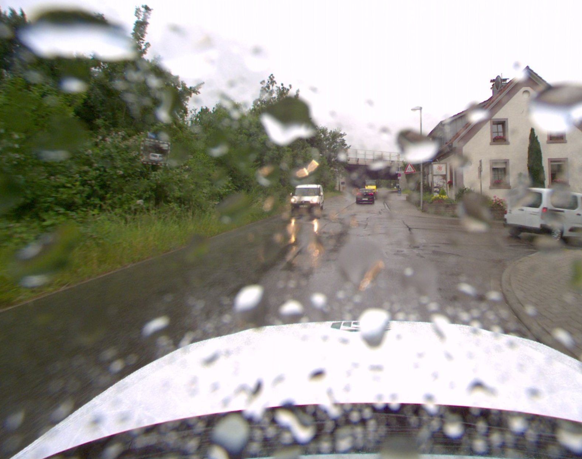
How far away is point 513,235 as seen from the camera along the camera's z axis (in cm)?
1165

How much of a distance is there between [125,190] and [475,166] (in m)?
19.4

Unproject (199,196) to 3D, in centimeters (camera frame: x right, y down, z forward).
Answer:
(-306, -123, 1339)

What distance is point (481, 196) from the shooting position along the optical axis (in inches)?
827

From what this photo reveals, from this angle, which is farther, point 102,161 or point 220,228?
point 220,228

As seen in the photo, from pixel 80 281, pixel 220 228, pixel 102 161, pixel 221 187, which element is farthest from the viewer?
pixel 221 187

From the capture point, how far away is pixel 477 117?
2036 cm

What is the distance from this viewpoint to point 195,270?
1284 centimetres

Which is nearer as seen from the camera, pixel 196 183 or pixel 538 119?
pixel 196 183

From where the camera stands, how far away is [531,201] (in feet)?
35.2

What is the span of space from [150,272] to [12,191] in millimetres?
2967

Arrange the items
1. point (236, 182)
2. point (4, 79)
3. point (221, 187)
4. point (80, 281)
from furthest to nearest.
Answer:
point (236, 182), point (221, 187), point (4, 79), point (80, 281)

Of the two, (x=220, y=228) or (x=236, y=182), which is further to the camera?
(x=236, y=182)

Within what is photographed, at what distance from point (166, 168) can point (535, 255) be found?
36.0 ft

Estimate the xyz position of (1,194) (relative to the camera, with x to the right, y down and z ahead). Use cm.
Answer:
(-509, -69, 752)

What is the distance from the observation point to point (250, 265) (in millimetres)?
7385

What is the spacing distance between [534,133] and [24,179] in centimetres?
2319

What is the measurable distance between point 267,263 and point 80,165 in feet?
16.5

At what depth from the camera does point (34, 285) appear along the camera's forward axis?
6369 millimetres

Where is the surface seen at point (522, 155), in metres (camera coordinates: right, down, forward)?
(14.70, -4.55, 20.18)

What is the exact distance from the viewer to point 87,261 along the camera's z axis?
7.42 m

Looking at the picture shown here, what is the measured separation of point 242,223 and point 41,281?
9.29 meters

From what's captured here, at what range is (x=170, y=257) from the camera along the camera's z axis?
400 inches
